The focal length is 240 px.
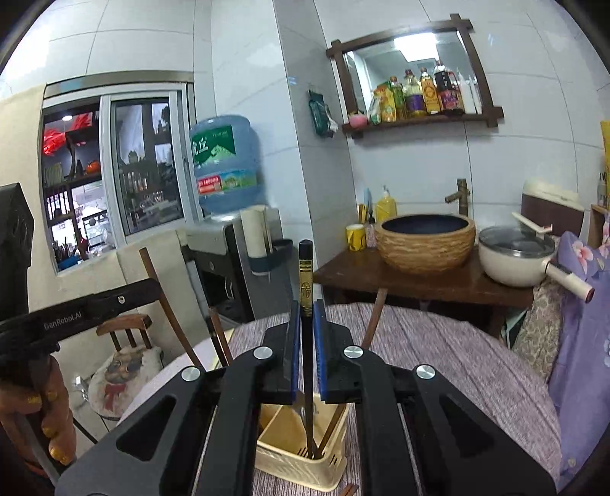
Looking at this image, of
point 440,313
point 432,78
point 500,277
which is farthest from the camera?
point 432,78

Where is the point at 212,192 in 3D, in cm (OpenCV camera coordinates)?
(-34.8, -20.2, 81.4)

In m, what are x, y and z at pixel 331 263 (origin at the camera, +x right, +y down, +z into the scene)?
(0.107, 0.069, 0.945)

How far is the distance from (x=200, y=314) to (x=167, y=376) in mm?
660

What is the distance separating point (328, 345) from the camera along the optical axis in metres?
0.09

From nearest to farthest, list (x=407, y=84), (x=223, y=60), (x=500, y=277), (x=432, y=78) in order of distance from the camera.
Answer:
(x=500, y=277), (x=432, y=78), (x=407, y=84), (x=223, y=60)

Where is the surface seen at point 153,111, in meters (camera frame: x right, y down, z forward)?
(-0.728, -0.646, 0.811)

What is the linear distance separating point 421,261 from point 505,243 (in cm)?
27.6

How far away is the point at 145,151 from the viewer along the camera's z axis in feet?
2.73

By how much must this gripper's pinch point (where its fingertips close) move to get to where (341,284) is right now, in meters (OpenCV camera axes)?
(0.126, 0.093, 0.674)

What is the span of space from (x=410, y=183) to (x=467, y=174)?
0.899 ft

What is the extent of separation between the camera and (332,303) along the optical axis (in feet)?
3.12

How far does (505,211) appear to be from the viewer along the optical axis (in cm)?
72.6

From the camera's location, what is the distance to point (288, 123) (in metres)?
0.80

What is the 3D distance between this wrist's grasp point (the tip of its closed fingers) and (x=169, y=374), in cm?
48.0

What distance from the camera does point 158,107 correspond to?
32.36 inches

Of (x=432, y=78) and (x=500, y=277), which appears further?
(x=432, y=78)

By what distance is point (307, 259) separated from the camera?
11.8 centimetres

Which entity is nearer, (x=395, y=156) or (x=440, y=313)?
(x=440, y=313)

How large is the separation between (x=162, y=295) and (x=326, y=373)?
149 mm

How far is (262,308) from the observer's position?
0.92 metres

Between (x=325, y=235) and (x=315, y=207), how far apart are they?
0.420 ft

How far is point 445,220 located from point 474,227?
198mm

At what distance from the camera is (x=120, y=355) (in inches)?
23.51

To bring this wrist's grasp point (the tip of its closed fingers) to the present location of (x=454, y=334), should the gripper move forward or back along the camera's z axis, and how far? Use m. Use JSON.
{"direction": "forward", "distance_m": 0.274}

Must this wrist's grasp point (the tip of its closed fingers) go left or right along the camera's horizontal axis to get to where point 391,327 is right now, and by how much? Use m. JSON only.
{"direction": "right", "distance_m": 0.194}

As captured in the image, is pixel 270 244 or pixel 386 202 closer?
pixel 270 244
